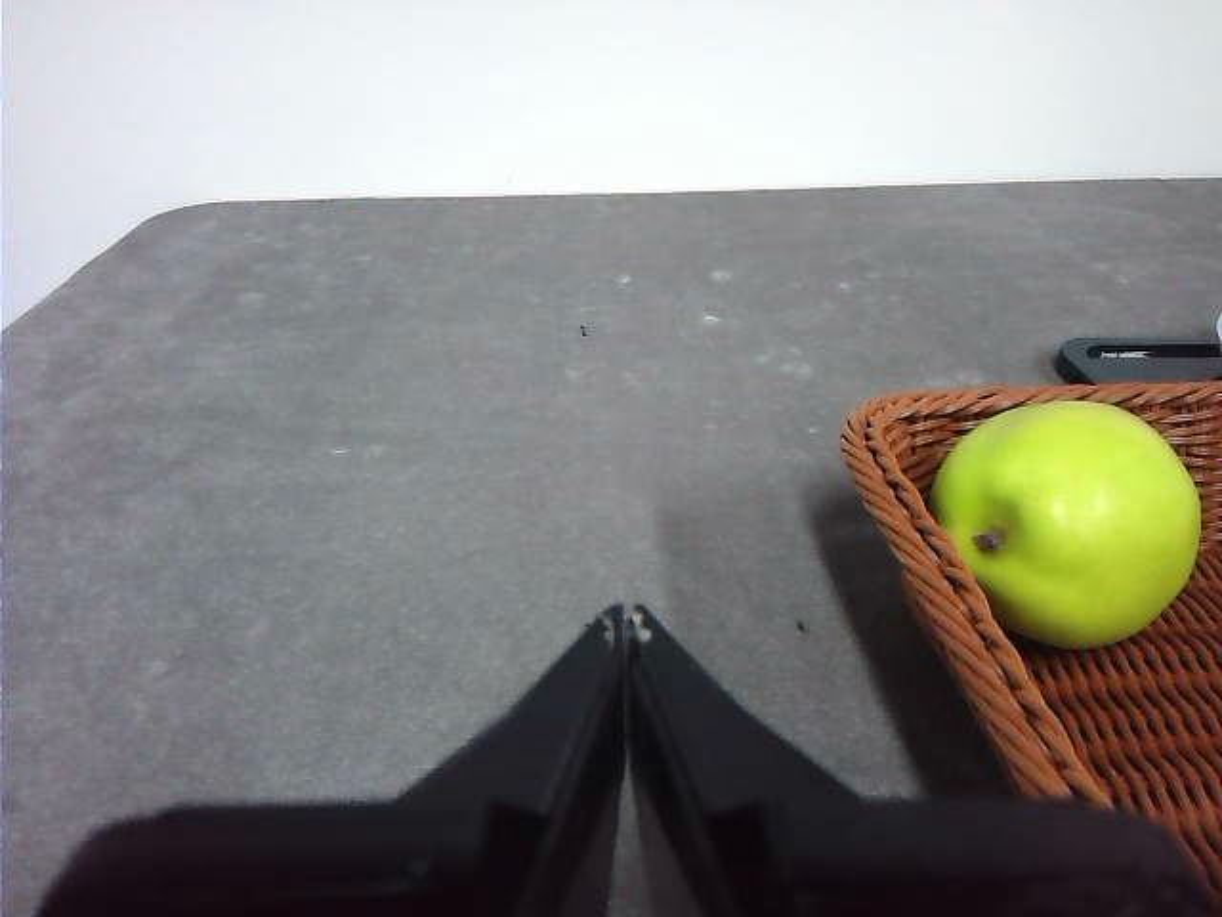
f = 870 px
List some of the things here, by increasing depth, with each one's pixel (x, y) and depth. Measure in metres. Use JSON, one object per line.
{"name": "green apple", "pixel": [1077, 522], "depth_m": 0.235}
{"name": "brown wicker basket", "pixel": [1133, 725], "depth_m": 0.251}
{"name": "black plastic object", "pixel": [1079, 360], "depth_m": 0.458}

